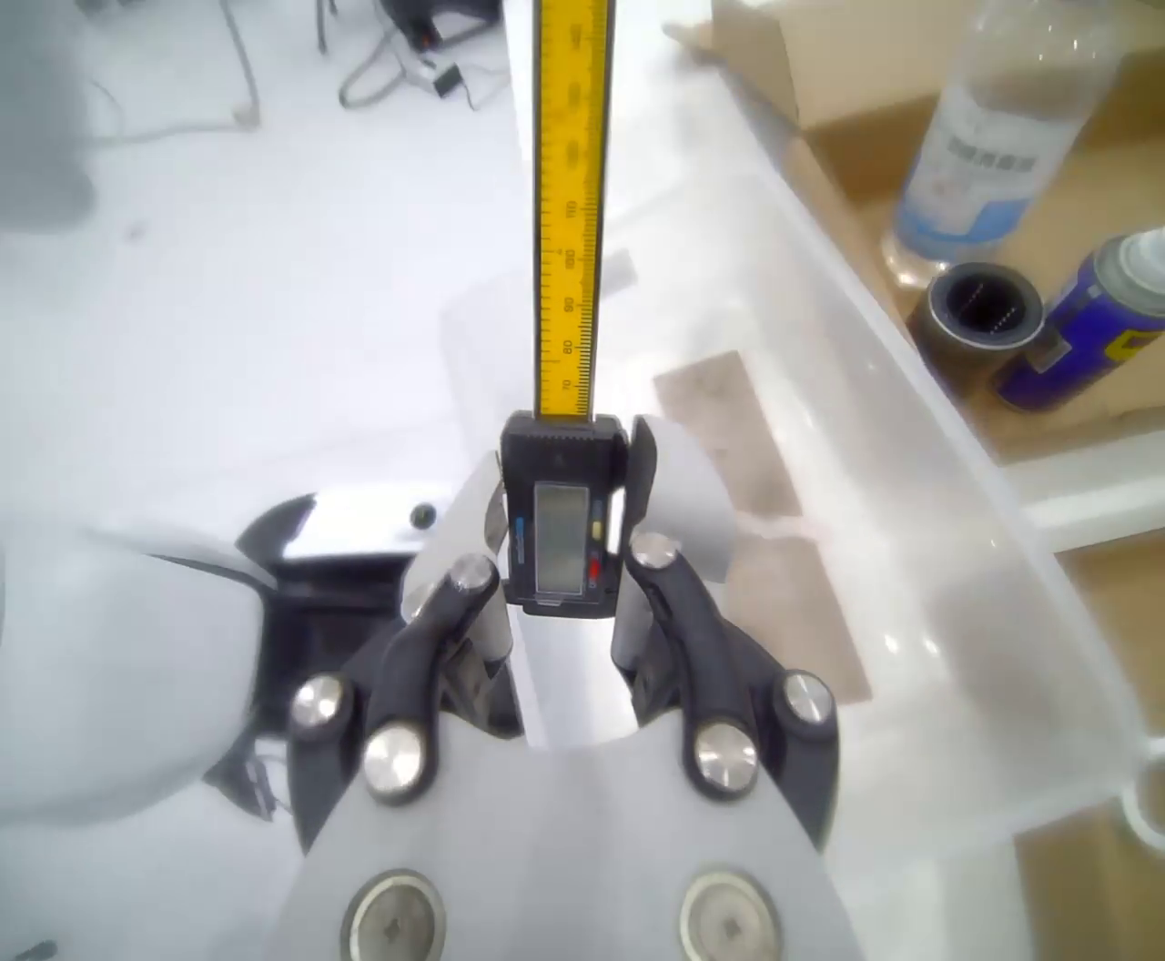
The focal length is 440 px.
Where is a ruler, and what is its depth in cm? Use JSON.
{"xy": [572, 31], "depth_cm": 7.6}
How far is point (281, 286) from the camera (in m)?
1.623
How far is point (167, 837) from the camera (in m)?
1.047
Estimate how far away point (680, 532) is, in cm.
9.5
